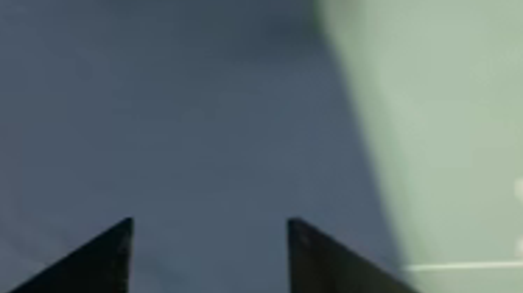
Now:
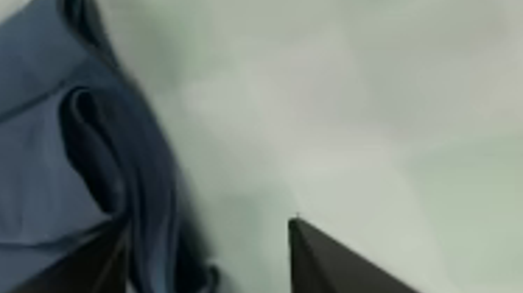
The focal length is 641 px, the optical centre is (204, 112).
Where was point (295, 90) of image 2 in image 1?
out of view
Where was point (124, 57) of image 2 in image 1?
out of view
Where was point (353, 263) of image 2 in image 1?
on the gripper
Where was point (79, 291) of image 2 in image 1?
on the gripper
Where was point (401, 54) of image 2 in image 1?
out of view
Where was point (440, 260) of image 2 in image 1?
out of view
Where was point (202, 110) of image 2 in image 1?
out of view
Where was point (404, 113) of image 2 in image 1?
out of view
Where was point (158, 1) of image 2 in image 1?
out of view
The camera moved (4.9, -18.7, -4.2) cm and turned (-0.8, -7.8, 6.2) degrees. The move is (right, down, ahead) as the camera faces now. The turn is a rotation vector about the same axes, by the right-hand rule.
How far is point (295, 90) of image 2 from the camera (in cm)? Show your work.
In image 1: out of view, so can't triangulate
Estimated depth ≈ 20.7 cm
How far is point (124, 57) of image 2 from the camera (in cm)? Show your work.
In image 1: out of view, so can't triangulate
Estimated depth ≈ 24.6 cm
